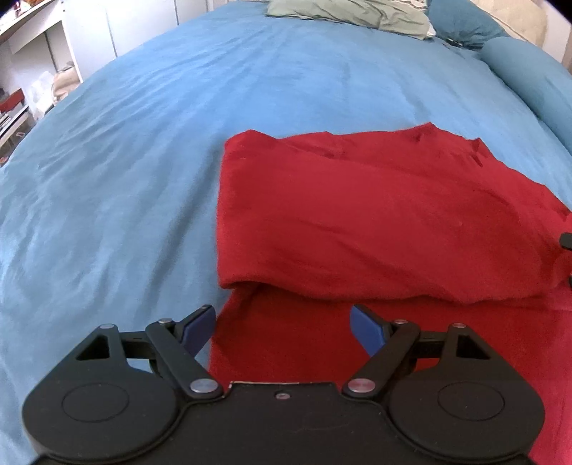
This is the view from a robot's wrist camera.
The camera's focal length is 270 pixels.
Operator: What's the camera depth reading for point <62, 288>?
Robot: Somewhere near 0.155 meters.
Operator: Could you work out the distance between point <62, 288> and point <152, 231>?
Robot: Around 0.094 meters.
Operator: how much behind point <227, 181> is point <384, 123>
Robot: That's about 0.094 meters.
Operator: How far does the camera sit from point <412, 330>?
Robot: The camera is 0.090 meters from point <412, 330>.
